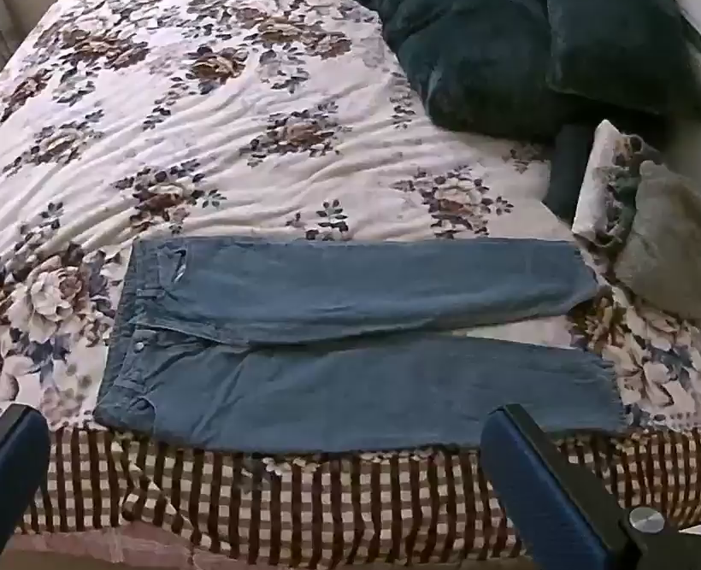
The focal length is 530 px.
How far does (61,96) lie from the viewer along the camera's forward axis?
123.5 centimetres

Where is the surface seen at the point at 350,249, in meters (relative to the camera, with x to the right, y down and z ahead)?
(0.001, -0.068, 1.000)

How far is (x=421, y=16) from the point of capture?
1.27 m

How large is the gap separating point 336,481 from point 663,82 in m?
1.11

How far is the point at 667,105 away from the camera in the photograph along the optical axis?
3.406 feet

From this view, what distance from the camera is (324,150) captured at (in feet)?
3.77

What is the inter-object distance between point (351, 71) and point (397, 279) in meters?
0.67

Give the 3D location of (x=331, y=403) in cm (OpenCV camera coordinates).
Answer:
(-2.8, 19.1, 82.3)

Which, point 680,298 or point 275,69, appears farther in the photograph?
point 275,69

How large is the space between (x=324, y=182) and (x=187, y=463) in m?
0.64

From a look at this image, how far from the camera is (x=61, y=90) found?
1.25 metres

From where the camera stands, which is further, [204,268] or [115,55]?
[115,55]

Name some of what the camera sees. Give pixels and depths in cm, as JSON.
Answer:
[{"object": "bed", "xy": [175, 136], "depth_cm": 115.0}]

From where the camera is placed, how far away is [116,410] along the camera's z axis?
30.21 inches

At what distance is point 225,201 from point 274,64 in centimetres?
52.1

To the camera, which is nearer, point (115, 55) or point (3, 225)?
point (3, 225)

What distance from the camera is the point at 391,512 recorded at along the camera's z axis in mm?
736

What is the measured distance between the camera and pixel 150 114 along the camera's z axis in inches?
46.96
